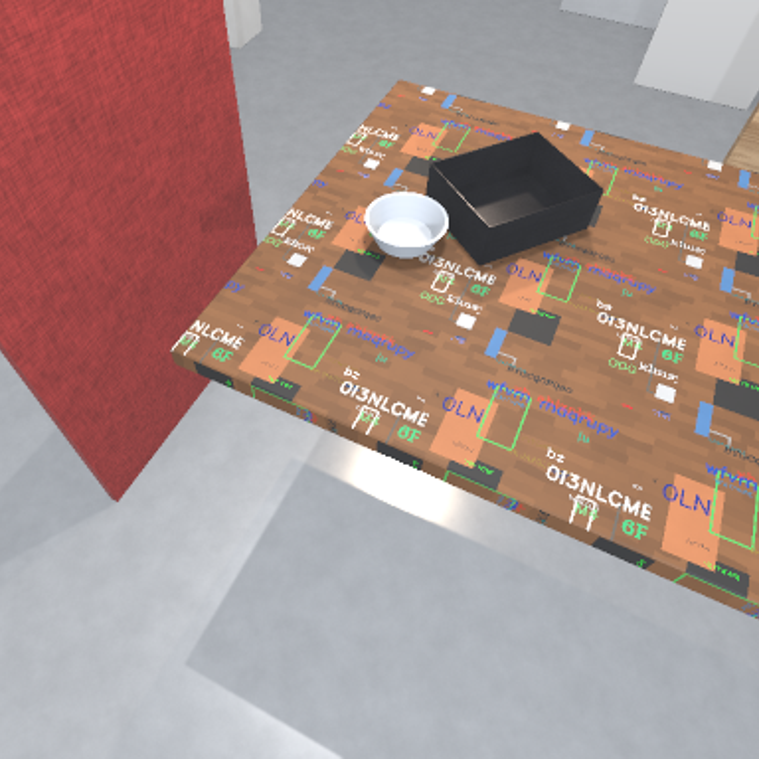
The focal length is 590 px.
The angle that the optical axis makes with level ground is 54 deg.
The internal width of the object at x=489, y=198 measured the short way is 0.13 metres.
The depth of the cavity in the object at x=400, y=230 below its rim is 0.03 metres.
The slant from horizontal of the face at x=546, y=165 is 90 deg.
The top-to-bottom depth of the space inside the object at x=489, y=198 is 0.06 metres.
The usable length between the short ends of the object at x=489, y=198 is 0.16 metres.
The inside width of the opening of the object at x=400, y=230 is 0.10 metres.
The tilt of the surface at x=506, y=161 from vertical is 0 deg.
